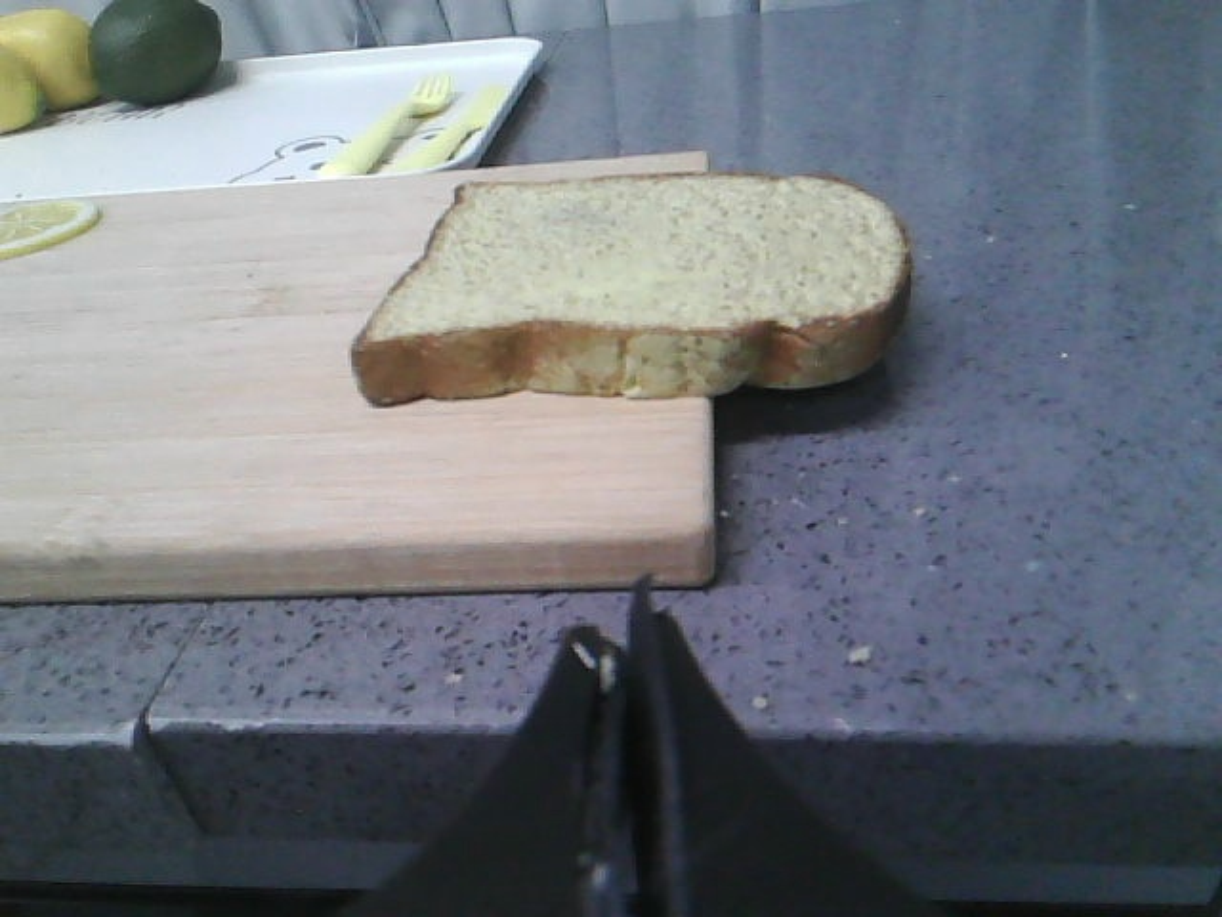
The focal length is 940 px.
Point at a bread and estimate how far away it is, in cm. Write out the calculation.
Position in the image: (650, 277)
Opposite edges: (388, 293), (909, 279)
Span in pixels = √((909 - 388)² + (293 - 279)²) = 521 px
True span ≈ 14.3 cm
Distance = focal length × true span / span in pixels = 940 × 14.3 / 521 = 25.8 cm
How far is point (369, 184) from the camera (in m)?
0.401
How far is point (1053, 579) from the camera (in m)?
0.195
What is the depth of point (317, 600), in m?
0.211
